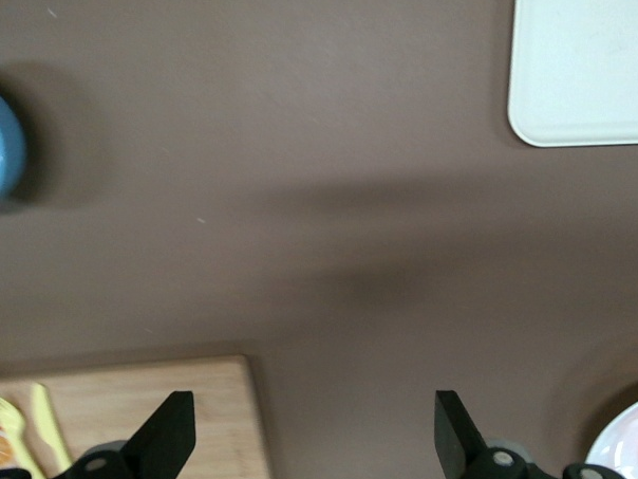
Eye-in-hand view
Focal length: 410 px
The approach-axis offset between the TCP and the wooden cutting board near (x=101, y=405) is 27.3 cm.
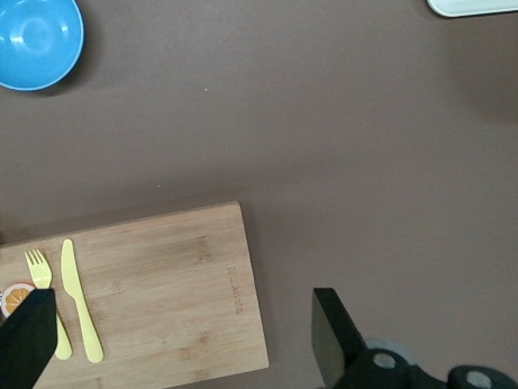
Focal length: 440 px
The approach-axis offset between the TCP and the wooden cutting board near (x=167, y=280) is 39.3 cm.
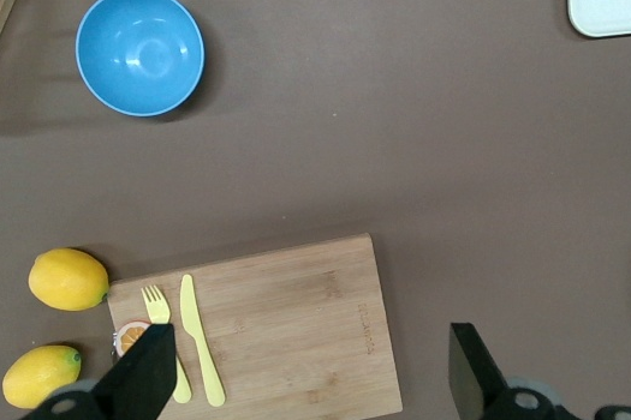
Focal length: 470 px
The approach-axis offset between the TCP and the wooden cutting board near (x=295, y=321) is 39.3 cm.
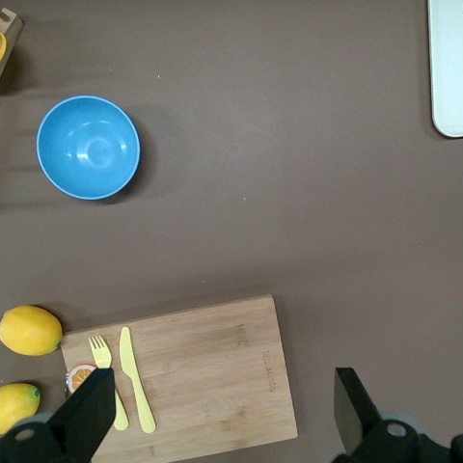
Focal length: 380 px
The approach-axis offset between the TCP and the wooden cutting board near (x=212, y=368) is 39.4 cm.
